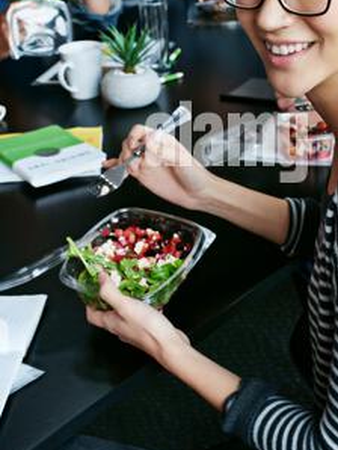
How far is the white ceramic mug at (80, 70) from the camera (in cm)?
172.6
